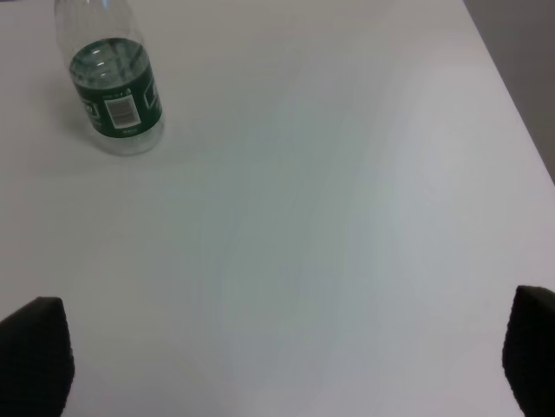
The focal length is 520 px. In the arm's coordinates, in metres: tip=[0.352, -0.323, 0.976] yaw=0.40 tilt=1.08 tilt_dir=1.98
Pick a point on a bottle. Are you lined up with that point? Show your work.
Bottle: pixel (99, 38)
Where the gripper would land if lowered vertically: below the picture
Offset right in the picture: about -0.130 m
Offset up in the picture: about 0.280 m
Picture right, in the arm's axes = (cos(yaw), sin(yaw)) = (cos(0.40), sin(0.40)) = (0.921, 0.389)
Picture up, in the arm's axes = (-sin(yaw), cos(yaw)) = (-0.389, 0.921)
Move = offset right * picture right + offset up * picture up = -0.130 * (0.921, 0.389) + 0.280 * (-0.389, 0.921) = (-0.229, 0.207) m
New position = tip + move = (0.352, -0.323) + (-0.229, 0.207) = (0.123, -0.116) m
Distance to move = sqrt((-0.229)^2 + 0.207^2) = 0.309 m
Lined up (within 0.02 m)? 0.309 >= 0.02, so no
